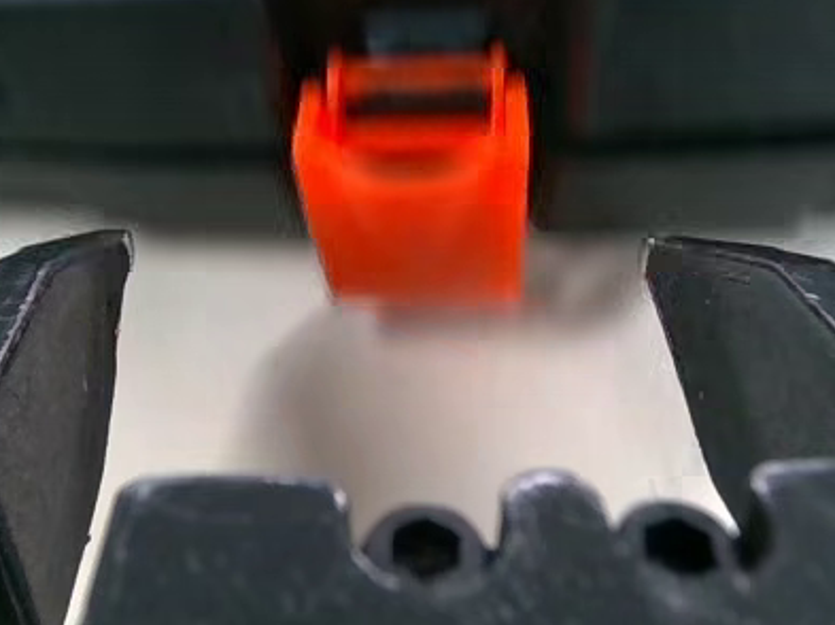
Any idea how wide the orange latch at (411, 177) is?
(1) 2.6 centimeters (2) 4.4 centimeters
1
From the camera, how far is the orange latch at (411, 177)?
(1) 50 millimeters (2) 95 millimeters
2
